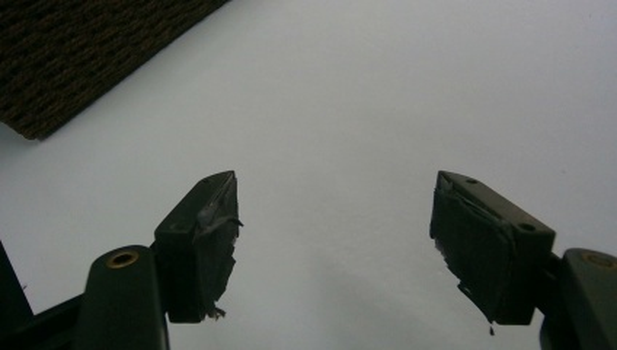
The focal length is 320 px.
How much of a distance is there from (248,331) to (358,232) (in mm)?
83

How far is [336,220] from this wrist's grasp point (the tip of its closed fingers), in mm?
86

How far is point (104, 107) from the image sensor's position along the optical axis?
0.31 meters

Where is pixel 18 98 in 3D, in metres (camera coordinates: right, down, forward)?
(-0.247, -0.065, 0.268)

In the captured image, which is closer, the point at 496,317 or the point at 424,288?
the point at 496,317

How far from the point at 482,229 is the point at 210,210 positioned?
6.9cm

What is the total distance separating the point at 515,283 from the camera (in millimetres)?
70

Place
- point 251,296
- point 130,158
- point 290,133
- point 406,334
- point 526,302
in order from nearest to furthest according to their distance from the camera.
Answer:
point 526,302 → point 406,334 → point 251,296 → point 290,133 → point 130,158

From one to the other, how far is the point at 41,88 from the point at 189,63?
5.06 inches

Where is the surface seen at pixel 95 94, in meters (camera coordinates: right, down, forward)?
(-0.211, -0.080, 0.312)

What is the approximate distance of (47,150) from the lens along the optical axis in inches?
11.45

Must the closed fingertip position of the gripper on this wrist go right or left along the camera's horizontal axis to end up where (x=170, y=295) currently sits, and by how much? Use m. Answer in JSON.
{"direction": "left", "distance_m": 0.040}

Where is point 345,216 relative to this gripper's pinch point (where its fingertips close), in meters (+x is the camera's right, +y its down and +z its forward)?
(0.014, 0.019, 0.083)

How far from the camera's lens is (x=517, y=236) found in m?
0.07

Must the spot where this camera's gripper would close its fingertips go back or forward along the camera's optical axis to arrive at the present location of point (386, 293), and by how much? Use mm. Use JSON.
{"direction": "forward", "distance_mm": 56}

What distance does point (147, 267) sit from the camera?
0.07 m

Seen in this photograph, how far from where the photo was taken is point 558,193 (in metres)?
0.18

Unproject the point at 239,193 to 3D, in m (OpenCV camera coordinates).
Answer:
(-0.048, 0.013, 0.222)

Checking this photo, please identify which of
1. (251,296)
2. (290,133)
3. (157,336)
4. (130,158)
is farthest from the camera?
(130,158)

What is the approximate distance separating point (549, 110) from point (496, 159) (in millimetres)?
53

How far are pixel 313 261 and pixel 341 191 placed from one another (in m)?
0.05

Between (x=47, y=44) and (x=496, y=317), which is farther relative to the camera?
(x=47, y=44)

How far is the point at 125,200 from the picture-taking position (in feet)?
0.79

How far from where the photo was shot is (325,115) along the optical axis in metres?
0.24

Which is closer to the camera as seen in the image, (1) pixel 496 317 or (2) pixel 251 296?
(1) pixel 496 317

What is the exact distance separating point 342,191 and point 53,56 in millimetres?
279

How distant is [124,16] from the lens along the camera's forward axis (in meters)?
0.30
